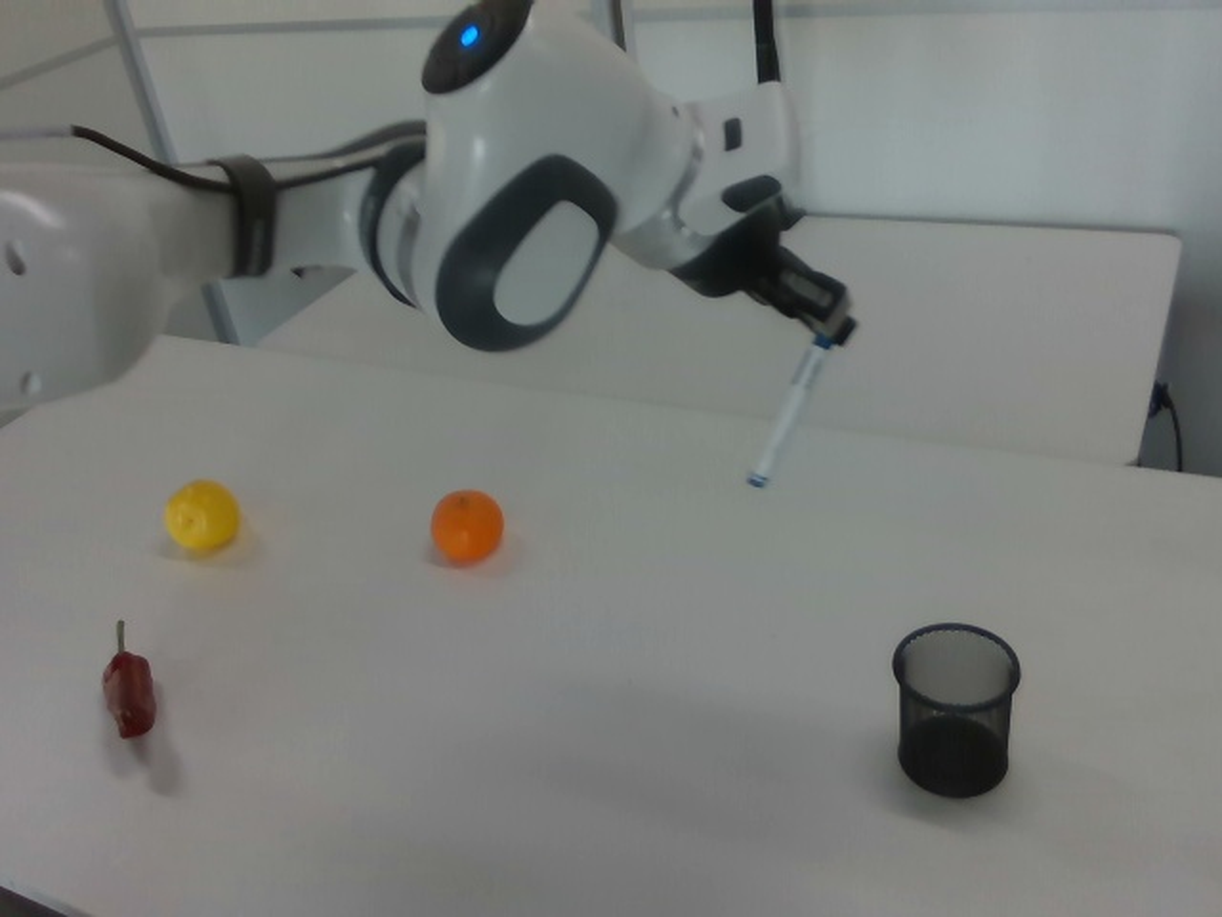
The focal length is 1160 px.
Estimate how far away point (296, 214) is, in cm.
64.9
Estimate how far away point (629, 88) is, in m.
0.606
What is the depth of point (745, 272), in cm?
71.0
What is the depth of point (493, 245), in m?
0.588
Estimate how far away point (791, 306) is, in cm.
77.0
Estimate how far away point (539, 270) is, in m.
0.603
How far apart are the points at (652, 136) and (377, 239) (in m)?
0.163
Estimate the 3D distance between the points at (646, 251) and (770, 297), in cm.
11.4
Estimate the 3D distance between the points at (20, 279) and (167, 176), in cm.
13.4
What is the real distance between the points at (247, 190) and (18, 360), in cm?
18.4
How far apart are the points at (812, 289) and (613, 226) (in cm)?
14.7
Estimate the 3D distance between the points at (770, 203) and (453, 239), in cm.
22.3
